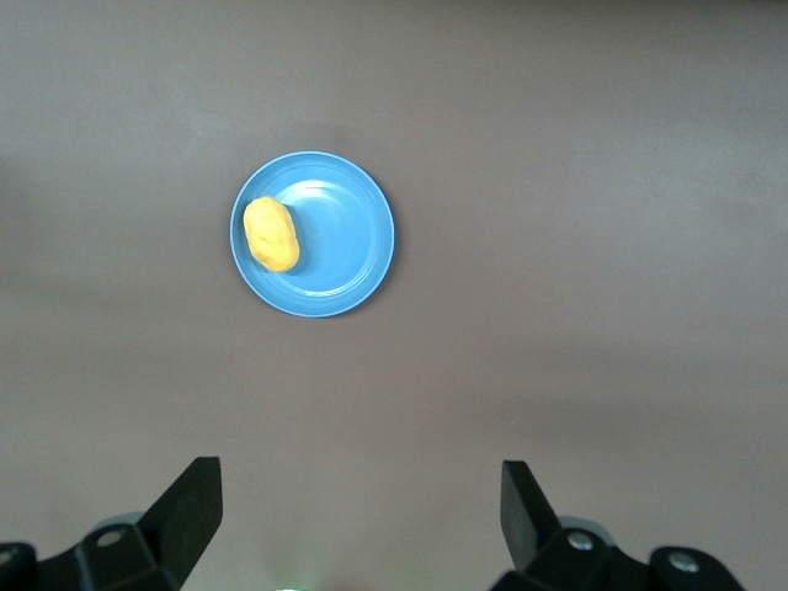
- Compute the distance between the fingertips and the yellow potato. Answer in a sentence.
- I'd put it at 42.3 cm.
